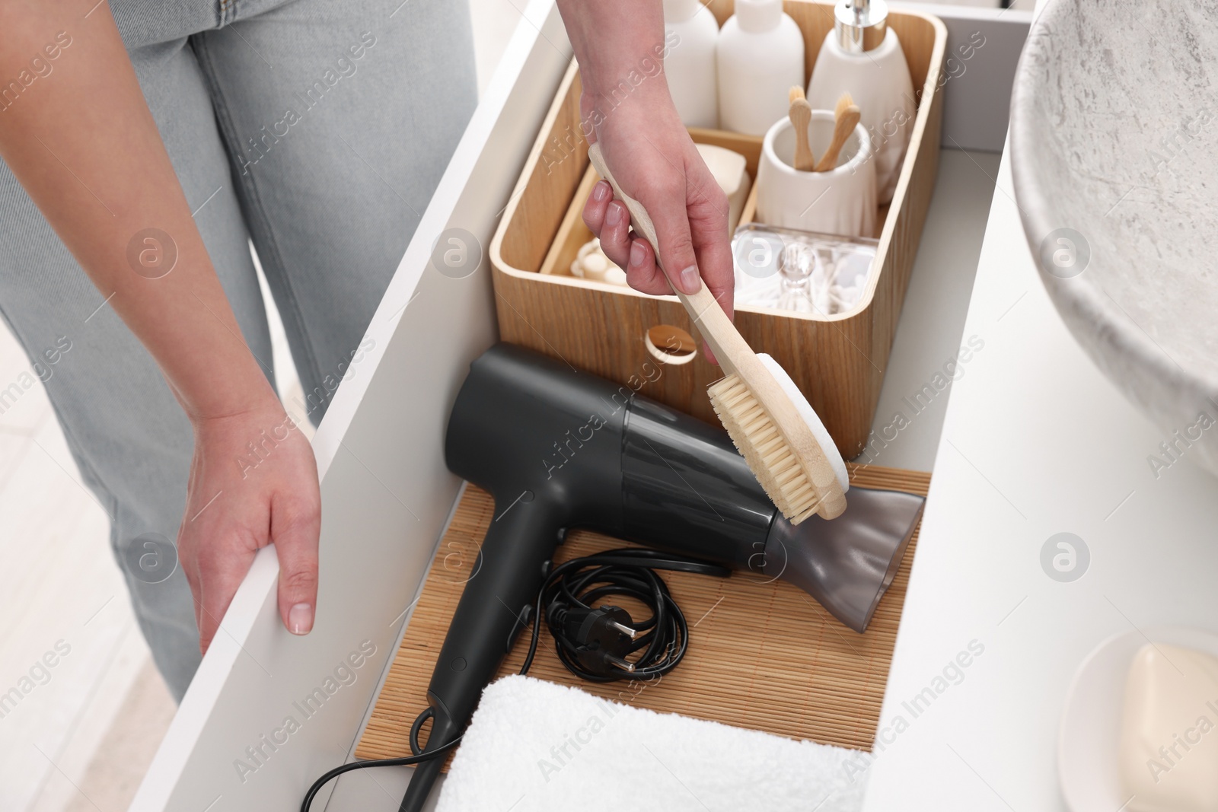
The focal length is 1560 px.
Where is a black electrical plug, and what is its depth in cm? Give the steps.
Location: (601, 638)
Edge pixels: (576, 608), (627, 672)
Size in pixels = sqrt((627 - 576)^2 + (672 - 608)^2) = 82 px
Physical size: about 4.6 cm
Depth = focal length * physical size / size in pixels = 1560 * 4.6 / 82 = 87.5 cm
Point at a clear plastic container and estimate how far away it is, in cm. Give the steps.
Location: (801, 269)
Edge pixels: (734, 263), (870, 275)
Size in pixels = sqrt((870 - 734)^2 + (275 - 263)^2) = 137 px
Physical size: about 8.6 cm
Depth = focal length * physical size / size in pixels = 1560 * 8.6 / 137 = 97.9 cm
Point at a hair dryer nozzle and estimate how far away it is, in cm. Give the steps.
Location: (846, 552)
Edge pixels: (764, 574), (925, 504)
Size in pixels = sqrt((925 - 764)^2 + (574 - 504)^2) = 176 px
Physical size: about 9.7 cm
Depth = focal length * physical size / size in pixels = 1560 * 9.7 / 176 = 86.0 cm
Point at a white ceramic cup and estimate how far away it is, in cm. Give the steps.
Location: (817, 189)
Edge pixels: (761, 157), (875, 207)
Size in pixels = sqrt((875 - 761)^2 + (207 - 157)^2) = 124 px
Physical size: about 7.9 cm
Depth = focal length * physical size / size in pixels = 1560 * 7.9 / 124 = 99.4 cm
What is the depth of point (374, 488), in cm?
87.6
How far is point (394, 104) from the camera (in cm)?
104.6
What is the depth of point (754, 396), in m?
0.814
